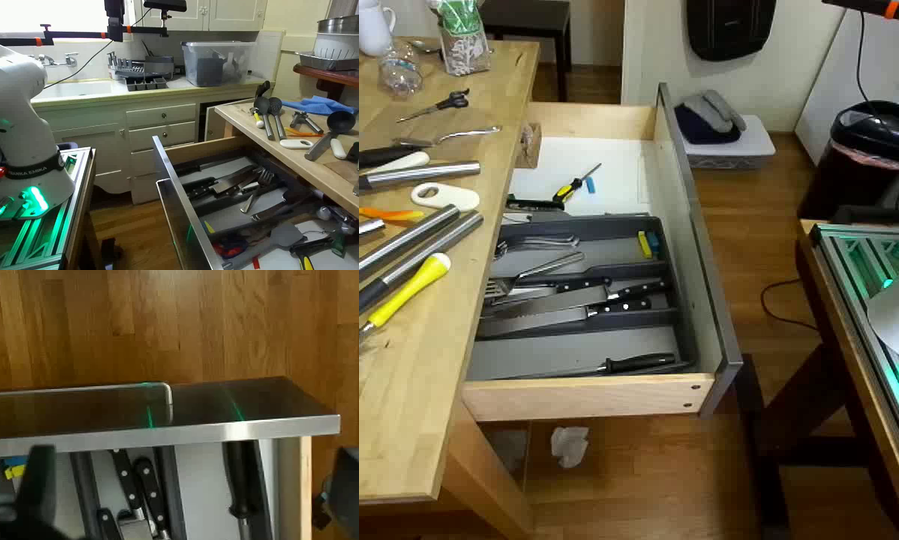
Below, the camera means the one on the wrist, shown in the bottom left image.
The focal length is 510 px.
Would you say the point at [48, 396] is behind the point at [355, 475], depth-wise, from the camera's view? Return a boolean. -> true
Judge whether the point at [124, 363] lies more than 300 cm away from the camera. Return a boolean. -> false
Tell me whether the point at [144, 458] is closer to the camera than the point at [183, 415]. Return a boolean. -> false
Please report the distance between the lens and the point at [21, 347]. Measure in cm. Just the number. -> 132.0
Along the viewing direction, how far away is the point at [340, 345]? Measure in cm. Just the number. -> 139.5
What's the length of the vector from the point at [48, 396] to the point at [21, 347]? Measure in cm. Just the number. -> 78.6
